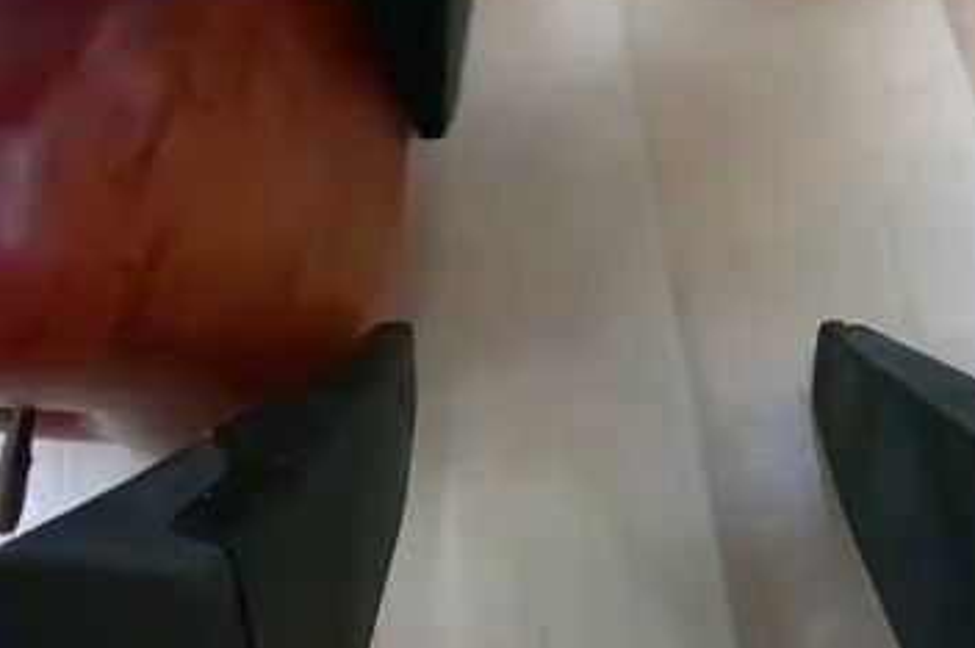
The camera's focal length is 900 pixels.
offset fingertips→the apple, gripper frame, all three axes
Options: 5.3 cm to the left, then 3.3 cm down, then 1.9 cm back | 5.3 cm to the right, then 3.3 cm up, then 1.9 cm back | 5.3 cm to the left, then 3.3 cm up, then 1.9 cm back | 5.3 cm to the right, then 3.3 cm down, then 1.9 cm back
5.3 cm to the left, then 3.3 cm up, then 1.9 cm back

